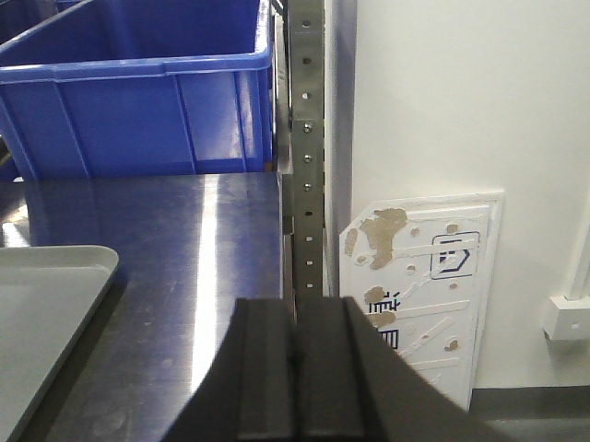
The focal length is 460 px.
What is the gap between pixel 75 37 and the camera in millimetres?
780

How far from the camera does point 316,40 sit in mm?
664

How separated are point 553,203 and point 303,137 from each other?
1.617 feet

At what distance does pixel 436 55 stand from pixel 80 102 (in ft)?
1.713

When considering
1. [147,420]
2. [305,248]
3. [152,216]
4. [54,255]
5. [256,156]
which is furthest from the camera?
[305,248]

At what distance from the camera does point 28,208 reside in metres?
0.499

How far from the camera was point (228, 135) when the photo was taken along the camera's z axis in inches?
22.04

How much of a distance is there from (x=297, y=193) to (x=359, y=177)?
0.448 ft

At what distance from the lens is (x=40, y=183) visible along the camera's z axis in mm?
552

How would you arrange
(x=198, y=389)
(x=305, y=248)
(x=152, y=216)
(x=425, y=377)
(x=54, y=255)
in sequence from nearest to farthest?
(x=198, y=389) → (x=54, y=255) → (x=152, y=216) → (x=305, y=248) → (x=425, y=377)

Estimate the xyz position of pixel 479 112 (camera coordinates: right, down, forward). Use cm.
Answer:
(30.8, -15.4, 76.7)

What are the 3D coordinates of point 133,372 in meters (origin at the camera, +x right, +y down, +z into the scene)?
(-0.102, 0.106, 0.291)

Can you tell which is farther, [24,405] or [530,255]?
[530,255]

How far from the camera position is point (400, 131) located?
782 mm

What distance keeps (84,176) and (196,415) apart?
571 mm

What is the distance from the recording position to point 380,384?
3.05 inches

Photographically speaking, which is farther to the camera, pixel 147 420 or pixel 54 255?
pixel 54 255

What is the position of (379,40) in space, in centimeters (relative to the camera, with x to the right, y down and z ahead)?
(13.3, -25.7, 72.0)

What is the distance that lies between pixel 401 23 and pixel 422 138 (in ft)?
0.628

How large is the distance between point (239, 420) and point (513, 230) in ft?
2.965

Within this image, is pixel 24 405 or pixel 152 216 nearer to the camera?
pixel 24 405

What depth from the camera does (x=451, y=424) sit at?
0.219 feet

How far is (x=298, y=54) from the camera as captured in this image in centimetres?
67.0
